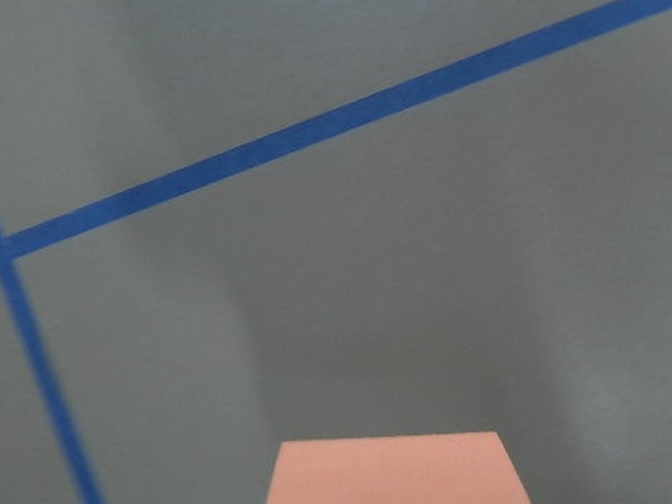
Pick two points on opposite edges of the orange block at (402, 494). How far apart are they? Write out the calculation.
Actual size ~ 6.0 cm
Edge pixels: (270, 494), (525, 494)
Size in pixels = 525 - 270 = 255 px
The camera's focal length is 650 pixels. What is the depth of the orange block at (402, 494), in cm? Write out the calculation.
Distance from the camera = focal length * actual size / size in pixels = 650 * 6.0 / 255 = 15.3 cm
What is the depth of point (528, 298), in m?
0.247
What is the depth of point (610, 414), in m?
0.246
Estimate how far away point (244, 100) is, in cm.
25.8
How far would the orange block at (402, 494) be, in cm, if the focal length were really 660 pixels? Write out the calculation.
Distance from the camera = focal length * actual size / size in pixels = 660 * 6.0 / 255 = 15.5 cm
